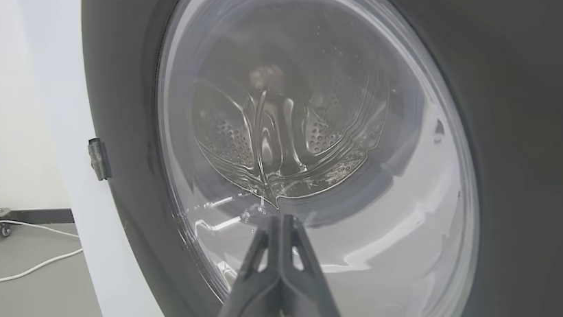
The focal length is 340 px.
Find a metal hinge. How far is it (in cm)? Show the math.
Pixel: (94, 145)
Endpoints: (93, 138), (103, 179)
Apparent size = √((103 − 93)² + (179 − 138)²) = 42 px
Real size ≈ 4.6 cm
Distance = focal length × real size ÷ apparent size = 340 × 4.6 ÷ 42 = 37.2 cm
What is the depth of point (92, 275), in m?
0.485
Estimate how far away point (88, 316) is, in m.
0.737
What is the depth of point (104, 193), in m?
0.423
